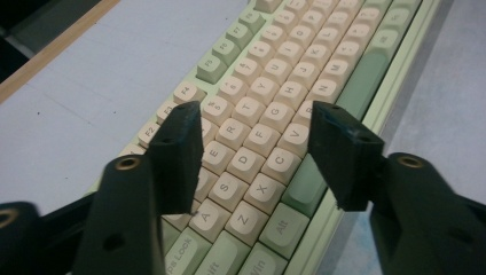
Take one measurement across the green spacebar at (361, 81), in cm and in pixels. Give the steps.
Real size ~ 1.7 cm
Edge pixels: (351, 76), (377, 89)
Size in pixels = sqrt((377 - 351)**2 + (89 - 76)**2) = 29 px
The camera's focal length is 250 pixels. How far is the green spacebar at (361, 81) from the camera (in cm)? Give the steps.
Depth = focal length * real size / size in pixels = 250 * 1.7 / 29 = 14.7 cm
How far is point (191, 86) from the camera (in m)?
0.177
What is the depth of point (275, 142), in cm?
15.1
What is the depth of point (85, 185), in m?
0.204
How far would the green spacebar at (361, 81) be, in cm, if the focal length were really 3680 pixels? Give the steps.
Depth = focal length * real size / size in pixels = 3680 * 1.7 / 29 = 215.7 cm
